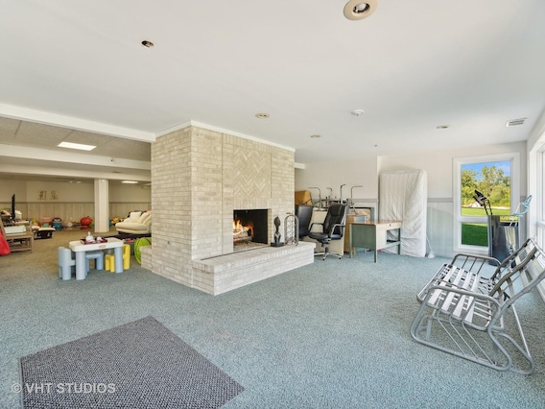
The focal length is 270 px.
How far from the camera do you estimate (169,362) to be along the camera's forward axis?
6.96ft

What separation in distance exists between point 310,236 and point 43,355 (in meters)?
4.45

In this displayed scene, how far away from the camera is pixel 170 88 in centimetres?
290

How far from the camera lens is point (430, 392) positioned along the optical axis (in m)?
1.70

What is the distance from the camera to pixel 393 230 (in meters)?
6.21

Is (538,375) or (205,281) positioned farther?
(205,281)

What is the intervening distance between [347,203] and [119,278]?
16.1 ft

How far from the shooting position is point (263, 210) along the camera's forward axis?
218 inches

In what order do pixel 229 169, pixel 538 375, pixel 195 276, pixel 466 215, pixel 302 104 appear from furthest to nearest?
pixel 466 215, pixel 229 169, pixel 195 276, pixel 302 104, pixel 538 375

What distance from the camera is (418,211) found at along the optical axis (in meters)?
5.84

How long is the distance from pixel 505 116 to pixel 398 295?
2803mm

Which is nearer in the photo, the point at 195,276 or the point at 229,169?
the point at 195,276

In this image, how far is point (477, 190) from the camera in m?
5.24

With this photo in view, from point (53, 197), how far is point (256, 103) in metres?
13.1

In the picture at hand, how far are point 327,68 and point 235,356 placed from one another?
2524 mm

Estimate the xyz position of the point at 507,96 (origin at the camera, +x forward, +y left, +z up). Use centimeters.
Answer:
(288, -259, 119)

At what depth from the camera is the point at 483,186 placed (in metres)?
5.49

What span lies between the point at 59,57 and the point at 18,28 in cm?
36

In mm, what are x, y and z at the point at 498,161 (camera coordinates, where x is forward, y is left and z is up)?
(5225, -4512, 850)

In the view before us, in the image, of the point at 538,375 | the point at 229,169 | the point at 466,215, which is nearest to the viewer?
the point at 538,375

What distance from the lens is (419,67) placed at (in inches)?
91.1

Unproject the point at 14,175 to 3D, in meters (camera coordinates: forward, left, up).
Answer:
(9.84, 8.80, 1.00)

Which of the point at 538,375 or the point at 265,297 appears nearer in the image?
the point at 538,375
